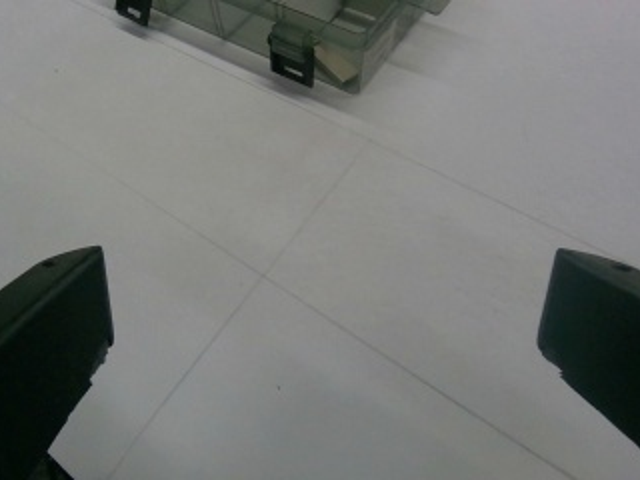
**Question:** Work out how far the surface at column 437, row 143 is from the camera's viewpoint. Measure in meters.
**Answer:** about 0.23 m

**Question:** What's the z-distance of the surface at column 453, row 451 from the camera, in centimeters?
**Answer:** about 17 cm

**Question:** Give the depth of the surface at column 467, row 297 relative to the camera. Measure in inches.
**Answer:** about 8 in

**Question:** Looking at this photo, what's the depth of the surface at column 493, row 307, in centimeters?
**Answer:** about 19 cm

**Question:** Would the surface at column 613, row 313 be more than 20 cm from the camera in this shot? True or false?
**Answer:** false

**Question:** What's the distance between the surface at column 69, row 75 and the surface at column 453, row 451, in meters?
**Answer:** about 0.29 m

